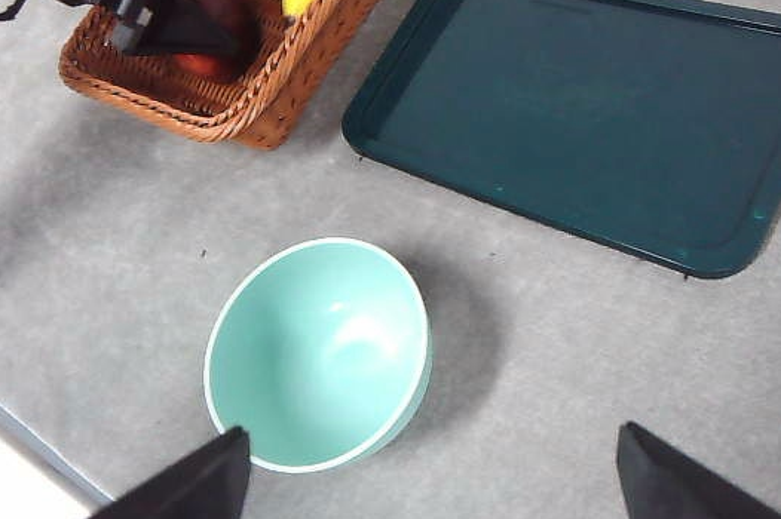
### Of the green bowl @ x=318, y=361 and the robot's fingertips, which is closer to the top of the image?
The green bowl @ x=318, y=361 is nearer the top of the image than the robot's fingertips.

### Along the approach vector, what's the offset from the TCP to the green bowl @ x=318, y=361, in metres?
Something like 0.230 m.

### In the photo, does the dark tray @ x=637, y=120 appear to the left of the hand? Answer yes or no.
no

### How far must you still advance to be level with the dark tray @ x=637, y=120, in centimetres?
28.6 cm or so.

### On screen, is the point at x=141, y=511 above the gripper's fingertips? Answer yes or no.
No.

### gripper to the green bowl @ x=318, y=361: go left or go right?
Left, no doubt.

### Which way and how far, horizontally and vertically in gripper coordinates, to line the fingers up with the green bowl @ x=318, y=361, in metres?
Move 0.065 m to the left and 0.103 m down.

